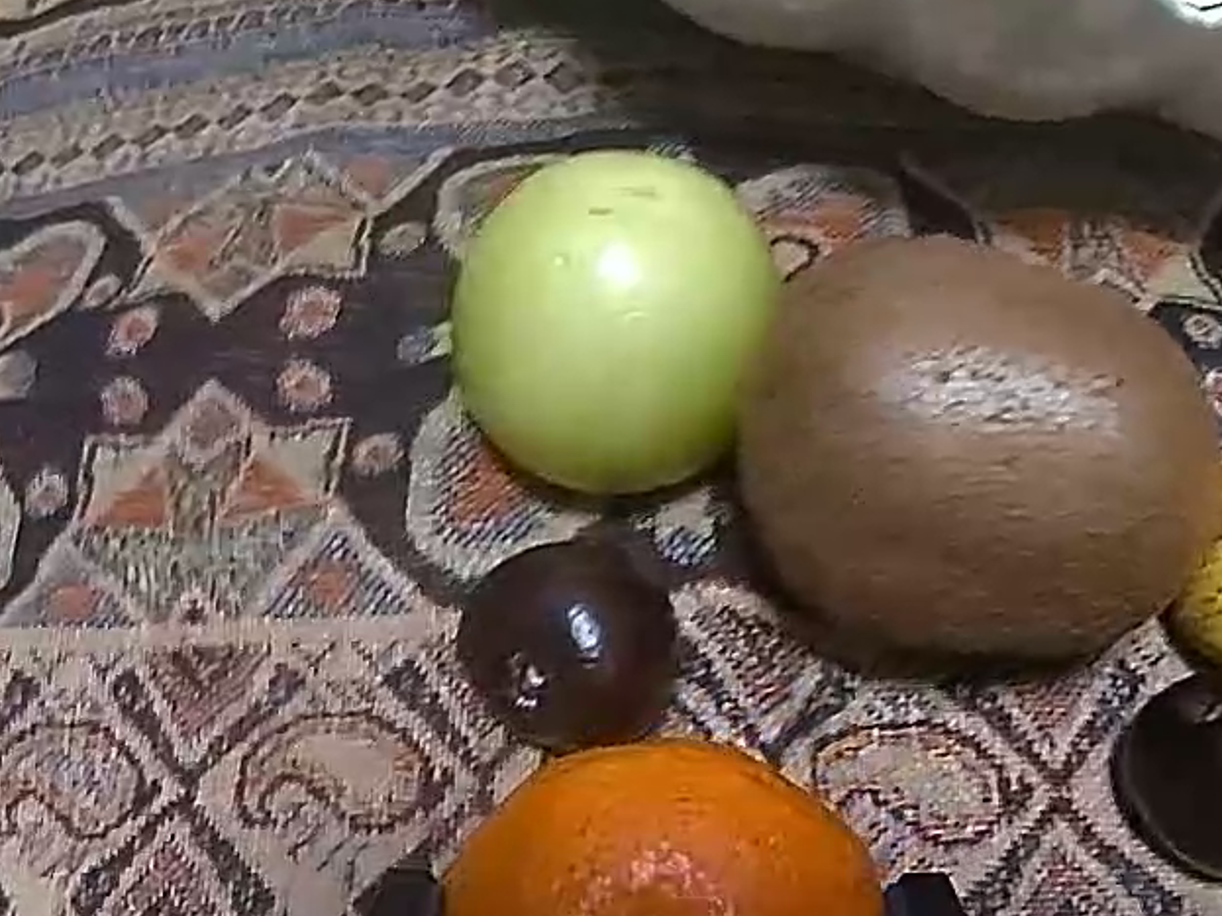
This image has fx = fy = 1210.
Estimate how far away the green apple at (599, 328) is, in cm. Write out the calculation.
Physical span ~ 4.8 cm
Edges: (547, 487), (659, 152)
Span in pixels = sqrt((659 - 547)**2 + (487 - 152)**2) = 353 px
Depth = focal length * physical span / span in pixels = 1210 * 4.8 / 353 = 16.5 cm
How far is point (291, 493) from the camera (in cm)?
17.6
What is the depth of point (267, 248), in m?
0.201
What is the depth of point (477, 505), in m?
0.174
